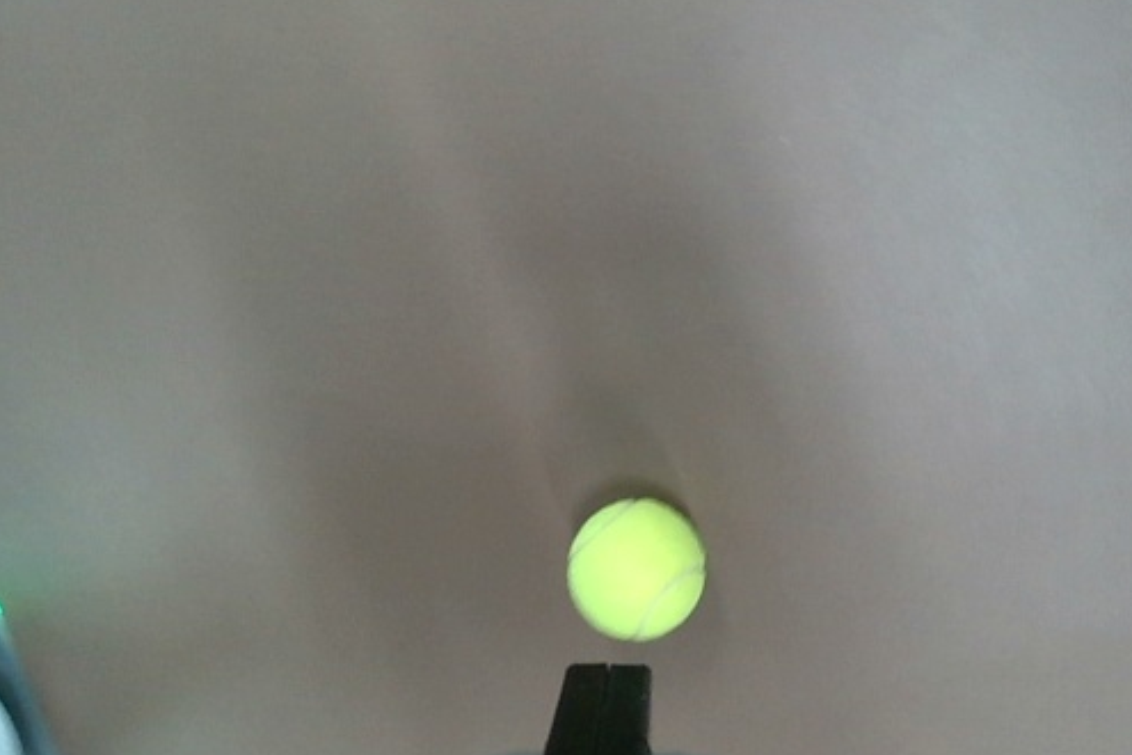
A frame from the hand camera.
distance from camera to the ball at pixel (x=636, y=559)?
around 39.8 centimeters
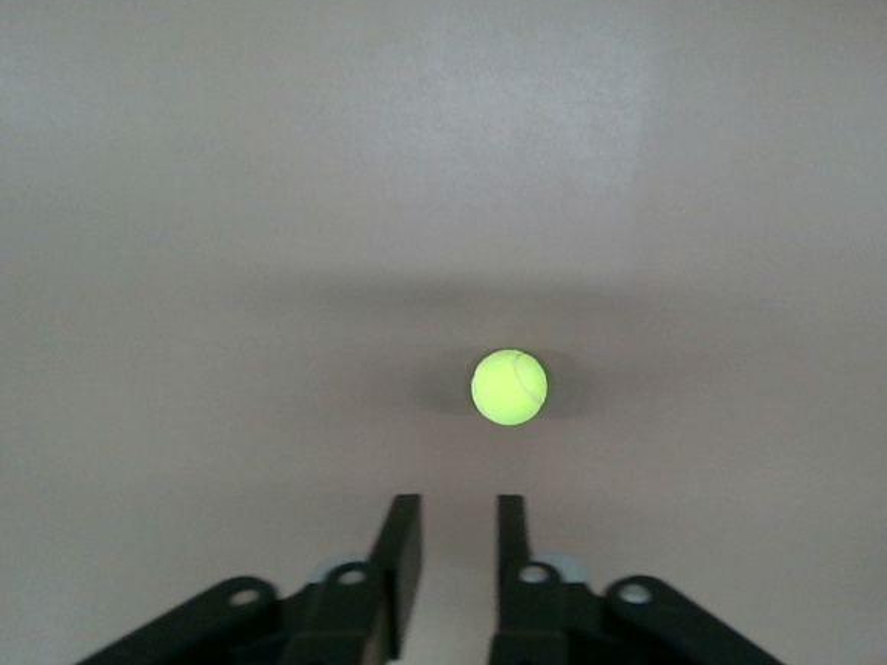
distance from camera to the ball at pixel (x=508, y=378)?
around 47.1 centimeters
